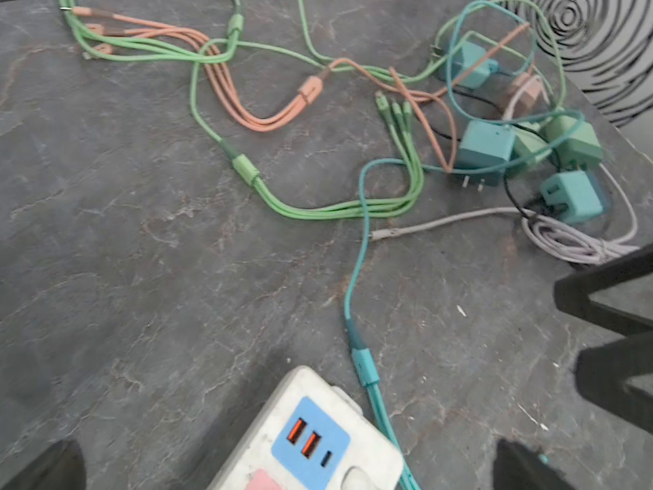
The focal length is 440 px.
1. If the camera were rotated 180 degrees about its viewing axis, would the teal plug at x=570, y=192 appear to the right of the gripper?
No.
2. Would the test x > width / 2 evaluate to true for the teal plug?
Yes.
